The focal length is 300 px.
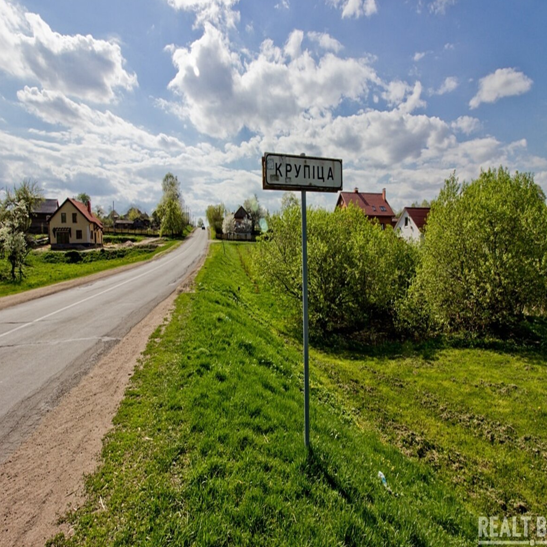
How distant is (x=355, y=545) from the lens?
9.37 feet

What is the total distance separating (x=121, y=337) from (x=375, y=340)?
37.9ft

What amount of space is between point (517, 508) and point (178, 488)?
17.7 ft

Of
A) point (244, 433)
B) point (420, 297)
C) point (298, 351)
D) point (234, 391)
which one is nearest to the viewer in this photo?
point (244, 433)

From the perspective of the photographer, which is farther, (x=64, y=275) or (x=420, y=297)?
(x=64, y=275)

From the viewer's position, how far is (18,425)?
15.9 ft

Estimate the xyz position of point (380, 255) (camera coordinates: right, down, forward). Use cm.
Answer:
(613, -102, 1700)

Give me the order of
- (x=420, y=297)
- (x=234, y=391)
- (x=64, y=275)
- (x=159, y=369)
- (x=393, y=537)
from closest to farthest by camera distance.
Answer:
(x=393, y=537)
(x=234, y=391)
(x=159, y=369)
(x=420, y=297)
(x=64, y=275)

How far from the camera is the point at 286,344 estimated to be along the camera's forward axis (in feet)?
41.5

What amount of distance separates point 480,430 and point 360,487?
506 centimetres

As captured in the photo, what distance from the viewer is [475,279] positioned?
44.2 ft

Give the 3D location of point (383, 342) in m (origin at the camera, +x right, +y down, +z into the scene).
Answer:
(5.51, 3.45, 14.81)

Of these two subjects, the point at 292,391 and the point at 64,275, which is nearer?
the point at 292,391

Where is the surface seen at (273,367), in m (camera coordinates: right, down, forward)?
(0.00, 2.45, 7.82)

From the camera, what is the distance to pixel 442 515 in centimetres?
395

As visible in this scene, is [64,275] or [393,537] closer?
[393,537]

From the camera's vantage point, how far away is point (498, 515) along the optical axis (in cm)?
458

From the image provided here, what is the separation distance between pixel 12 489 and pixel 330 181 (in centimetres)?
525

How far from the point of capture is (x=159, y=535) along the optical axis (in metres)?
2.76

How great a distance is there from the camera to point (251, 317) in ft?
47.6

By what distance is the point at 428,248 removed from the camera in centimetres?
1548

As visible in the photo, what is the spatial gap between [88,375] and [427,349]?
12743 mm

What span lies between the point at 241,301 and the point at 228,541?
15.2 meters
